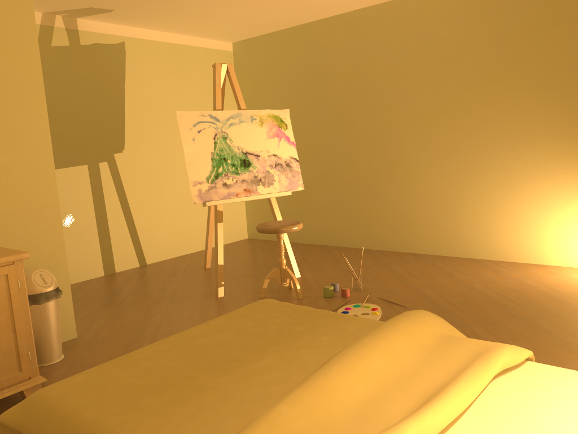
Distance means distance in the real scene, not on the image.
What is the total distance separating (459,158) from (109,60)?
11.2 ft

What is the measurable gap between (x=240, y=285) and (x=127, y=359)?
2.45m

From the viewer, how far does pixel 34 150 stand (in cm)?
296

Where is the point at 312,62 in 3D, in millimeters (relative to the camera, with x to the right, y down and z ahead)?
(256, -1647, 5340)

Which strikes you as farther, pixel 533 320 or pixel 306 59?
pixel 306 59

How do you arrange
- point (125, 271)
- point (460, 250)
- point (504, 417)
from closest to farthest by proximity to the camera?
point (504, 417), point (460, 250), point (125, 271)

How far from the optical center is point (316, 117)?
17.8ft

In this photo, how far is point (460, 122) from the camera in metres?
4.44

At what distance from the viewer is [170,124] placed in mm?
5390

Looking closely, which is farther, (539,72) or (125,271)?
(125,271)

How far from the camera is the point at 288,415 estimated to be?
1.21 metres

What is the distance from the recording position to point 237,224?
6220mm

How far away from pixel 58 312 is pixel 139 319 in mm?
708

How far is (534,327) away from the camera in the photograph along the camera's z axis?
112 inches

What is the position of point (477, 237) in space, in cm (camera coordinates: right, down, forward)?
(169, 18, 449)

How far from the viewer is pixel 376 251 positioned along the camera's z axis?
5.12 m

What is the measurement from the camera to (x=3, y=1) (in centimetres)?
280

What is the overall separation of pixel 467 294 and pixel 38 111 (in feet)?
9.98

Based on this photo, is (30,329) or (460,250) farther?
(460,250)

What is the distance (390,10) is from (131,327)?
142 inches

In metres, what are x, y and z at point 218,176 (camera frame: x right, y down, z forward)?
(-0.55, -0.32, 3.92)

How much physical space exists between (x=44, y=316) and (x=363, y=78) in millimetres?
3609

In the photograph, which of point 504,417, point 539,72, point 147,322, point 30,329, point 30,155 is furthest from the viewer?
point 539,72
